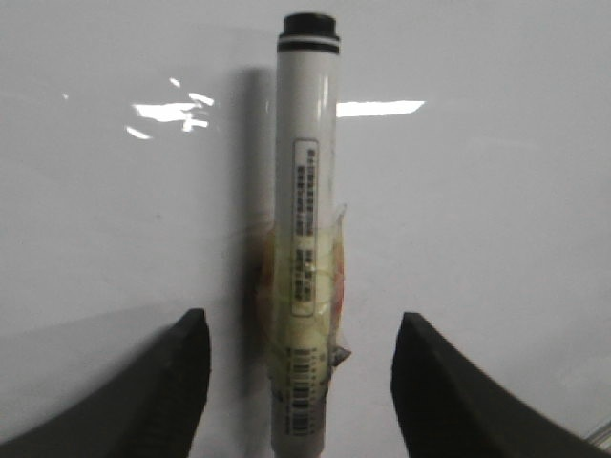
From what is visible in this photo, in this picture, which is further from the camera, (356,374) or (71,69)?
(356,374)

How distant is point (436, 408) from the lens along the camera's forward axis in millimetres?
87

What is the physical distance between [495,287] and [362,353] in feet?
0.222

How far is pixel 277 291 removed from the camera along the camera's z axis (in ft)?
0.352

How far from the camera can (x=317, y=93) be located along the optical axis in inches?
3.87

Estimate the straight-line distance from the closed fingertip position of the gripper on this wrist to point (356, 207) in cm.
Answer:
4.5

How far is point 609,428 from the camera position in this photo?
282 mm

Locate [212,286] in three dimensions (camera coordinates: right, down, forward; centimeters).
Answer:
(-2.4, 2.0, 12.3)

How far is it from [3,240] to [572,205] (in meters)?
0.209

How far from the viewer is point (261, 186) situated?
4.96 inches

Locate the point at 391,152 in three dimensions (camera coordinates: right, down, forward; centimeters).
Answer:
(2.7, -1.8, 14.7)

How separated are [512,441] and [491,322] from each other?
0.430 ft

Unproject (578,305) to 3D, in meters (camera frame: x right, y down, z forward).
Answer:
(0.128, 0.045, 0.224)

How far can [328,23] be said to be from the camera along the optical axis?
9.9 cm

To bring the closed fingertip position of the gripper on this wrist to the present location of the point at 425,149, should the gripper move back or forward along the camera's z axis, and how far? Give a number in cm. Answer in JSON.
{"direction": "forward", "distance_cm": 3.8}

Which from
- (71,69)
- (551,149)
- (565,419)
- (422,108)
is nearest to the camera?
(71,69)

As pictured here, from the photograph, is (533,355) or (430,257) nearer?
(430,257)

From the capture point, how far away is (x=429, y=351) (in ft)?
0.305

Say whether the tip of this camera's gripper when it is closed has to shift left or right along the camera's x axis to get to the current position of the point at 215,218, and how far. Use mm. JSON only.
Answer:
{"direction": "left", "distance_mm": 23}

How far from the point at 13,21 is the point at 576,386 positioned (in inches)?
10.76

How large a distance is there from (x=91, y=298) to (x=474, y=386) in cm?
8.2

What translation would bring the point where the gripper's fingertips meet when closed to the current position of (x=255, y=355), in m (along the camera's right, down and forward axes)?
(-0.014, 0.008, 0.018)

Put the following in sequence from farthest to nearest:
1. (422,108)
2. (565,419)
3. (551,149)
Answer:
1. (565,419)
2. (551,149)
3. (422,108)

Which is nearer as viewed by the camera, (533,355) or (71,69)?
(71,69)

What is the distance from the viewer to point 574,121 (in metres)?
0.197

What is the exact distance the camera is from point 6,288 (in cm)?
9.8

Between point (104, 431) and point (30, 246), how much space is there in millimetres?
52
